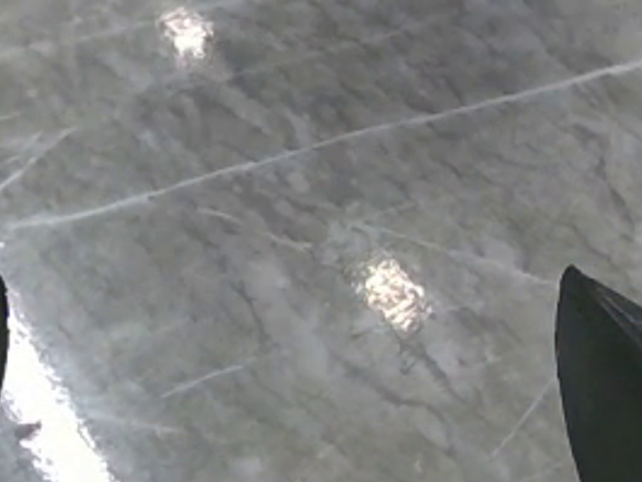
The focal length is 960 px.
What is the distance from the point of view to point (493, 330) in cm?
33.9

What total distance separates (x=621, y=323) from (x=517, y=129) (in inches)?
9.83

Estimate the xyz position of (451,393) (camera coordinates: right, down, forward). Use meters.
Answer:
(0.045, 0.052, 0.333)

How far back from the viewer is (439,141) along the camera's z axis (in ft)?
1.19

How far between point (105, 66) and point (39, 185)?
5.7 centimetres

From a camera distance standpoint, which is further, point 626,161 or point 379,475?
point 626,161

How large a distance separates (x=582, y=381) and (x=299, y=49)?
0.27 m

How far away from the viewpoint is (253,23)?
15.33 inches

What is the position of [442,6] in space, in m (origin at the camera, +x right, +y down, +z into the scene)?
(0.049, -0.096, 0.383)

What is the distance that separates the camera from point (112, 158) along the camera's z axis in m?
0.38

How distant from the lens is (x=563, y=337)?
0.15 meters

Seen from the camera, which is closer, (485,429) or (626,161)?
(485,429)

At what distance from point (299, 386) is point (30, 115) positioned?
159mm

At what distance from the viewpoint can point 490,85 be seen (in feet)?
1.21

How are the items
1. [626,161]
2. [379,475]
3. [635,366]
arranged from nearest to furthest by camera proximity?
[635,366]
[379,475]
[626,161]

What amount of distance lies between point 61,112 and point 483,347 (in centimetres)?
19.2

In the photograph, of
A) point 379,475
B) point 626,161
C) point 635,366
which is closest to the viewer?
point 635,366

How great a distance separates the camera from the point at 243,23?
1.280 ft

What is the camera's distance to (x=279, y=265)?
1.163ft

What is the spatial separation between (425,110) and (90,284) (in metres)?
0.14

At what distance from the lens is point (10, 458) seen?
34.2 centimetres

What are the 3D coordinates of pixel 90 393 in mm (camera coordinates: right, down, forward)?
(-83, 55, 347)

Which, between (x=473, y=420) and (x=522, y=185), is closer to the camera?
(x=473, y=420)
